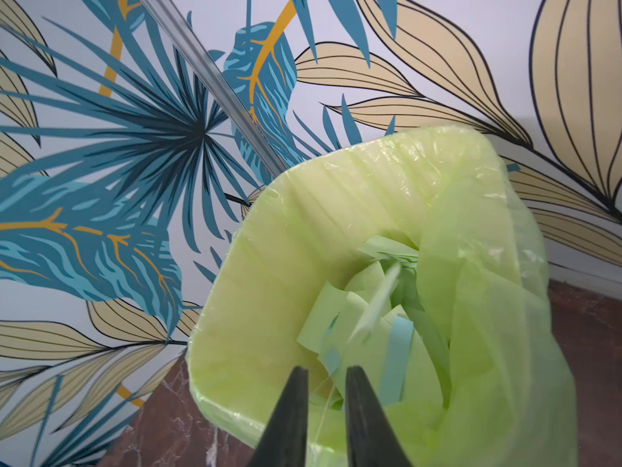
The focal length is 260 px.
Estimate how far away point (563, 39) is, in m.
0.199
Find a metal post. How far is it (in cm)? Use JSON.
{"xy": [217, 85], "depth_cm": 53.2}
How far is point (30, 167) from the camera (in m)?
0.402
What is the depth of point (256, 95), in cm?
51.2
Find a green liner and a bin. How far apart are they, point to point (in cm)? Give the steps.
Green liner: pixel (495, 283), depth ≈ 11.5 cm
Bin: pixel (241, 307), depth ≈ 22.5 cm
Difference in the image plane ≈ 15.2 cm
Depth difference = 22.5 − 11.5 = 11.0 cm
Distance = √(difference in the image plane² + depth difference²) = √(15.2² + 11.0²) = 18.8 cm
